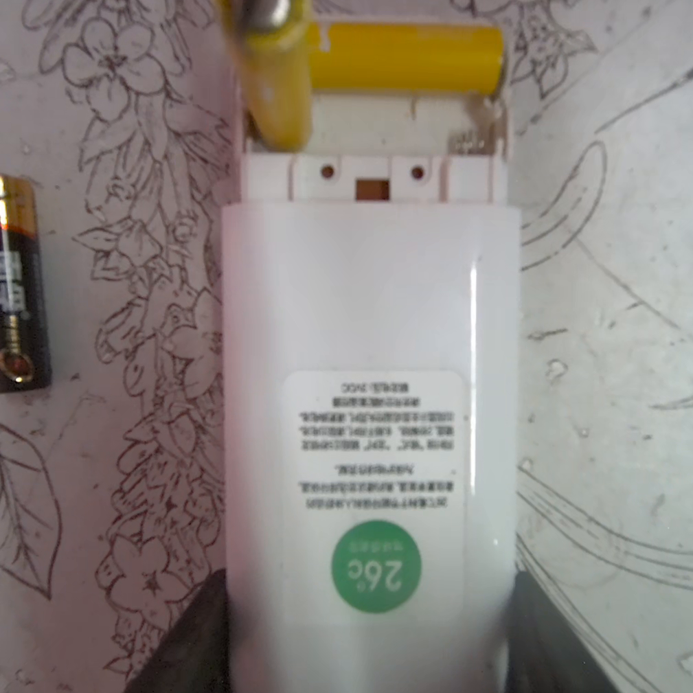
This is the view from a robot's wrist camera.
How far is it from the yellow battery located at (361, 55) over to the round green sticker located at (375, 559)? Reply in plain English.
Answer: About 8.0 centimeters, straight-line.
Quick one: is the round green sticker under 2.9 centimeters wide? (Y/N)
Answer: Y
